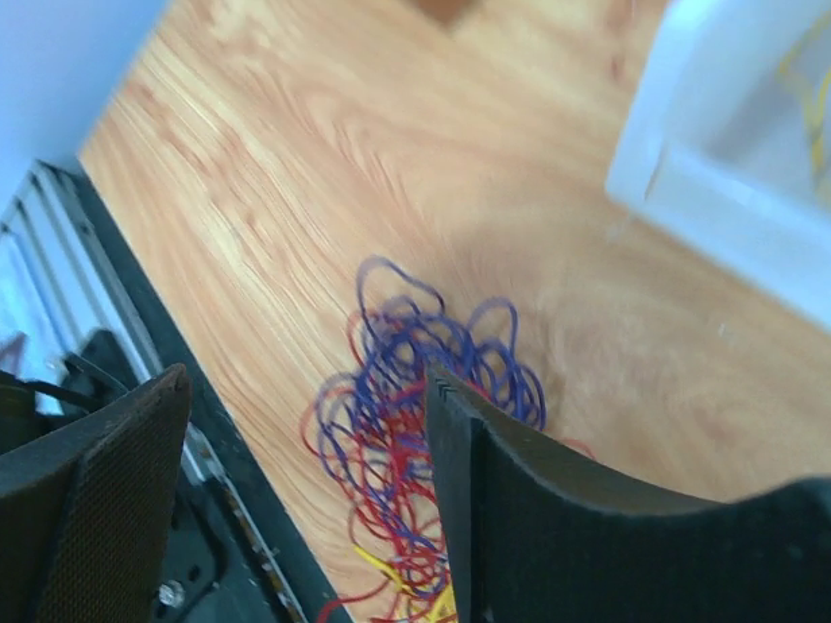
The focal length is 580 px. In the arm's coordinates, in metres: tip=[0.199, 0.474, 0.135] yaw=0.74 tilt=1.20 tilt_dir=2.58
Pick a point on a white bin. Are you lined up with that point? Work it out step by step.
White bin: at (784, 158)
Going straight down, the gripper lands at: (488, 411)
Gap right in the picture: about 0.115 m
Gap up in the picture: about 0.081 m
Picture right, in the arm's axes = (cos(yaw), sin(yaw)) = (cos(0.74), sin(0.74)) = (0.738, 0.674)
Picture up, in the arm's axes = (-sin(yaw), cos(yaw)) = (-0.674, 0.738)
Move = gap right * picture right + gap up * picture up = 0.115 * (0.738, 0.674) + 0.081 * (-0.674, 0.738) = (0.030, 0.137) m
Goal = tip + move = (0.199, 0.474) + (0.030, 0.137) = (0.229, 0.611) m
Distance to move = sqrt(0.030^2 + 0.137^2) = 0.140 m
Lined up (within 0.02 m)? 0.140 >= 0.02, so no
